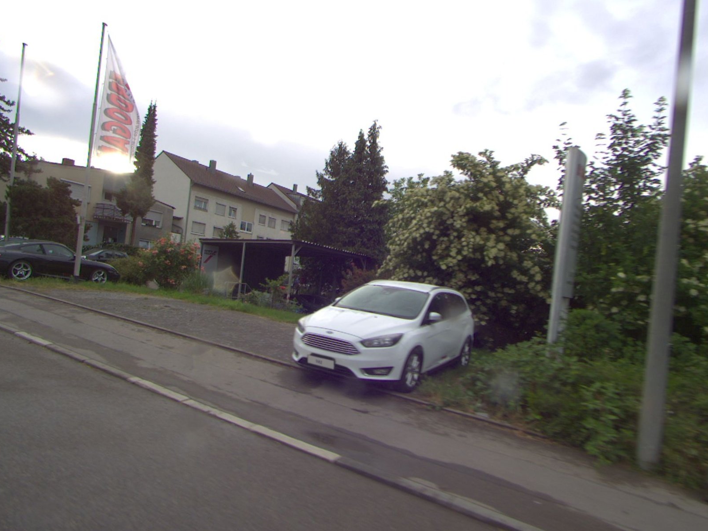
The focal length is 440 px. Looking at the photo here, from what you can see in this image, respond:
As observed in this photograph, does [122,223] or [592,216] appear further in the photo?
[122,223]

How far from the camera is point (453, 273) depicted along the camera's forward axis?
37.1 feet

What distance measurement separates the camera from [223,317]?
11.4 m

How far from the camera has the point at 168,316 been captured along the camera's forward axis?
1005 cm

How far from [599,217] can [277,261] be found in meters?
26.6

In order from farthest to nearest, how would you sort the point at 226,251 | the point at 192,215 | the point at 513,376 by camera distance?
the point at 192,215
the point at 226,251
the point at 513,376

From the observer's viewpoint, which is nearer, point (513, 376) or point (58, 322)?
point (513, 376)

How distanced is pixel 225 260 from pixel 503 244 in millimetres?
21389

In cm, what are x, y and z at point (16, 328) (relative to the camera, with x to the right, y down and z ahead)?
(-556, 100, 716)

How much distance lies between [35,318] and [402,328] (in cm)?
699

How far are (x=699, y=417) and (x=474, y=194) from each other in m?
7.64

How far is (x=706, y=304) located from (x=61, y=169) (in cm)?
3764

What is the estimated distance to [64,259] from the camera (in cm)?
1435

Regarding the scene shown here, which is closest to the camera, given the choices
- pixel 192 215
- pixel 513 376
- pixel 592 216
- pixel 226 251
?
pixel 513 376

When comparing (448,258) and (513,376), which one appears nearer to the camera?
(513,376)

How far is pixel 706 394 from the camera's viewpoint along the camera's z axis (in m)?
5.10

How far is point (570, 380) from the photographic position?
16.4 feet

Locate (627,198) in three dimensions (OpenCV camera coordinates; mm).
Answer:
(5524, -1293, 8866)

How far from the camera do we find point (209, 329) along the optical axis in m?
9.01

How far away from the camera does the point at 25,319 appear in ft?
26.2

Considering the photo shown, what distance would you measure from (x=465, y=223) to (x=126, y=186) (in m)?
29.4

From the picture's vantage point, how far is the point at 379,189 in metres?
30.8

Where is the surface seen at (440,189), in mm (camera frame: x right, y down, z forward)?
(2211, -1856, 11154)
